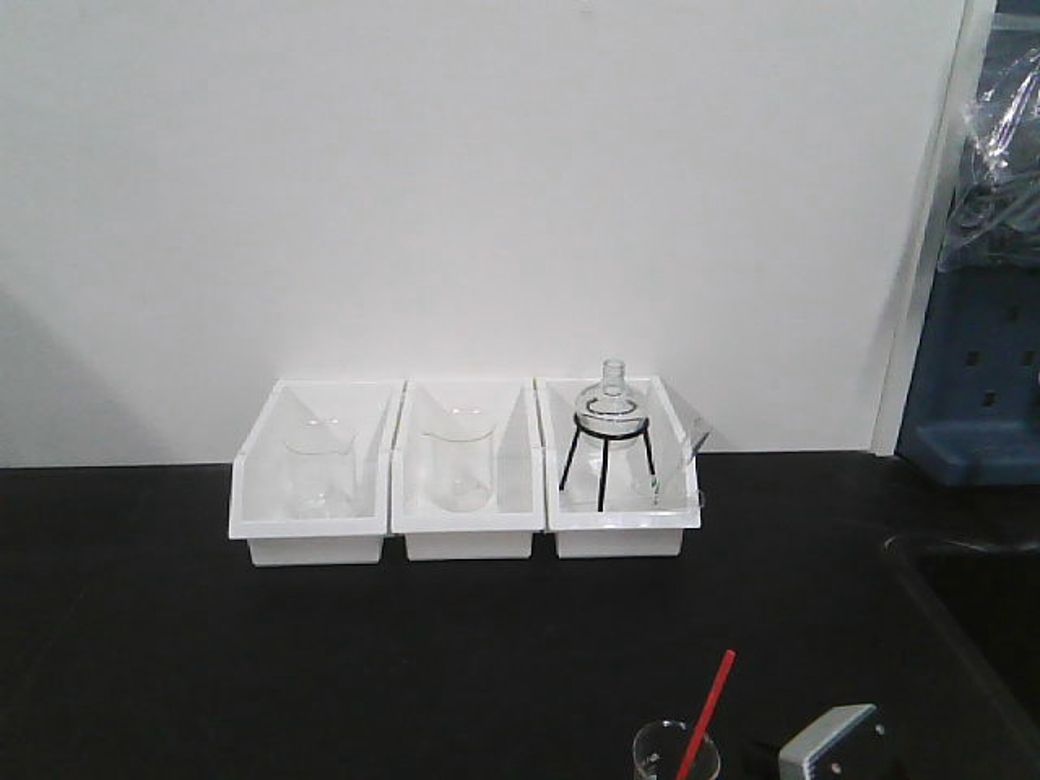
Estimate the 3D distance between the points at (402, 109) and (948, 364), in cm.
71.1
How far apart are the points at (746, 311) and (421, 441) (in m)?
0.426
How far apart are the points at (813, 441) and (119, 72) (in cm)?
92.2
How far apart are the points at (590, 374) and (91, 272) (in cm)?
59.3
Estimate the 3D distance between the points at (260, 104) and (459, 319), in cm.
31.7
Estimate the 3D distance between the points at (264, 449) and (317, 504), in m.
0.108
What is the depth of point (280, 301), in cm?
93.3
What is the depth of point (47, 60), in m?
0.816
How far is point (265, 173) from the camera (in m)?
0.880
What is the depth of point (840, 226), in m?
0.936
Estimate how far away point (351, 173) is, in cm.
88.1
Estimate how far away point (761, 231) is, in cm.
92.7
